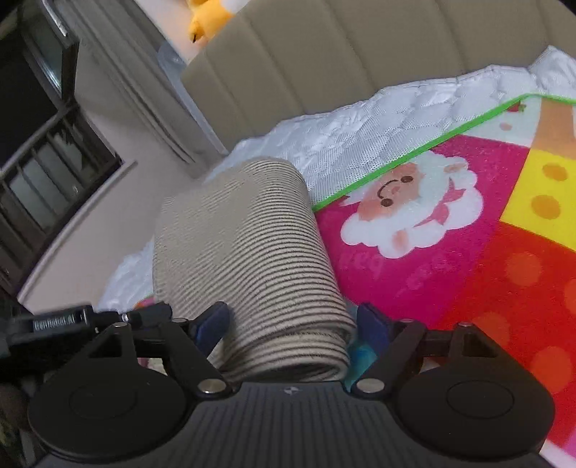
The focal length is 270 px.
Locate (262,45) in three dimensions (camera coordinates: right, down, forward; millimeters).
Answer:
(-64, -436, 471)

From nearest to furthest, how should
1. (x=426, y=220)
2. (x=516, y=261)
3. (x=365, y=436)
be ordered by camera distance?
(x=365, y=436), (x=516, y=261), (x=426, y=220)

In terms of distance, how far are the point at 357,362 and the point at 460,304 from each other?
6.1 centimetres

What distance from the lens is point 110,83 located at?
1.081m

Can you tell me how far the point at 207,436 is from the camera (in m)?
0.040

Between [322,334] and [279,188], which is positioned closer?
[322,334]

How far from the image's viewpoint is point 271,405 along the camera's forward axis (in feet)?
0.167

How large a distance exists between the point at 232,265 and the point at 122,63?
1.634m

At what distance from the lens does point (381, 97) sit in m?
0.387

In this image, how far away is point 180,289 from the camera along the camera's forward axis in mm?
178

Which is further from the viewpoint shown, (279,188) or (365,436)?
(279,188)

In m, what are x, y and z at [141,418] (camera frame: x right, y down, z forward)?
(-0.031, 0.036, 0.040)

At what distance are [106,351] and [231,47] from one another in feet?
2.229

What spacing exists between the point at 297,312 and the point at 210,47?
0.719m

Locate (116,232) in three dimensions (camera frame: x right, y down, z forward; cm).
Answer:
(-95.5, -6.6, 123.8)

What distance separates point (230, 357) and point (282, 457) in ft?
0.317

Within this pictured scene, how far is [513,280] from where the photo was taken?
4.04 inches

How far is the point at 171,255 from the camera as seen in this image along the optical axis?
0.662 feet

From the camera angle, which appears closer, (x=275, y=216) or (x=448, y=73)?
(x=275, y=216)

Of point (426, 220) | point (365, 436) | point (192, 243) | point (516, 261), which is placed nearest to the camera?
point (365, 436)

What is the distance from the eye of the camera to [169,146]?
135.8 centimetres

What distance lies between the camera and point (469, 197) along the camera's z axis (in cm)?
15.5

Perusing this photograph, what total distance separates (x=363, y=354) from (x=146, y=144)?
1602 millimetres
